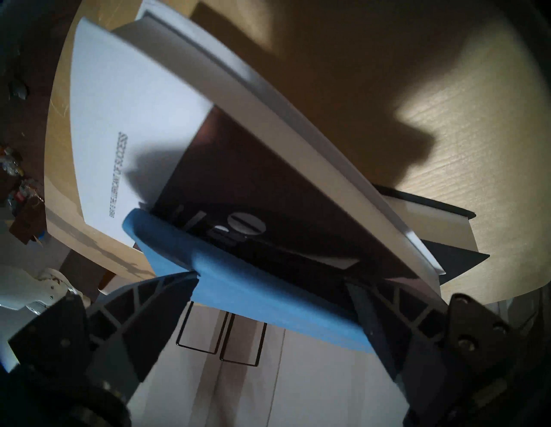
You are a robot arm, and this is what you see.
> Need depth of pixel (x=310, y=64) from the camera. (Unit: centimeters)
about 9.9 centimeters
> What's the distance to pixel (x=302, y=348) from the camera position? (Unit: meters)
about 1.255 meters
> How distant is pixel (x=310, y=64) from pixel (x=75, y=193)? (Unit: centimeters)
about 36.1 centimeters
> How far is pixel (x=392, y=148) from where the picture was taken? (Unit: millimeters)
about 125 millimeters
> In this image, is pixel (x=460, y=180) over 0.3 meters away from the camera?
no
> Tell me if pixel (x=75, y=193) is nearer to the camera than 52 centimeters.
yes
